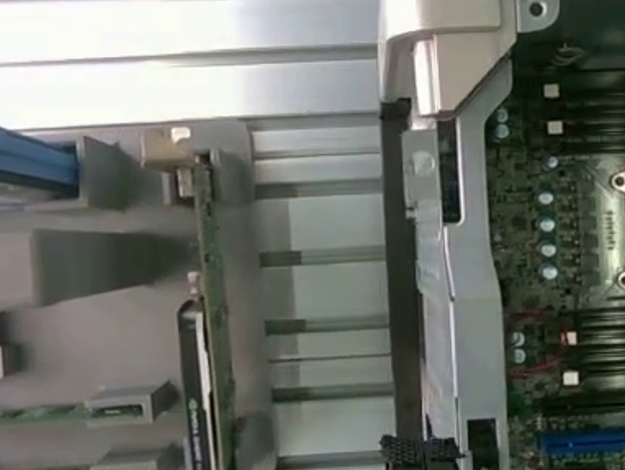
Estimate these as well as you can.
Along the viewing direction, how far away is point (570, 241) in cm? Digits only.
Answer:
34.9
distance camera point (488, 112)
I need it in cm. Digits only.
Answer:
22.3
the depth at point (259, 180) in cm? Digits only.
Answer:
38.6
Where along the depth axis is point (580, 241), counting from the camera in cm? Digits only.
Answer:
34.4
